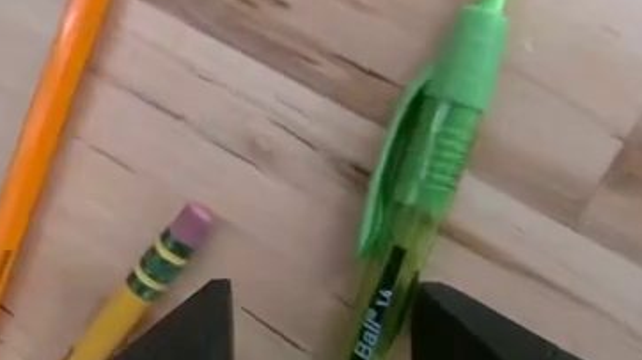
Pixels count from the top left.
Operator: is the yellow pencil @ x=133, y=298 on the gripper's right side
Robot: nope
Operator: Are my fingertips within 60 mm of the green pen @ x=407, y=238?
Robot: yep
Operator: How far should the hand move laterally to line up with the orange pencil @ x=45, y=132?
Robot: left 46 mm
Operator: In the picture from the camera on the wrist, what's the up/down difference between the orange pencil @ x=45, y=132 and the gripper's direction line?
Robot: up 34 mm
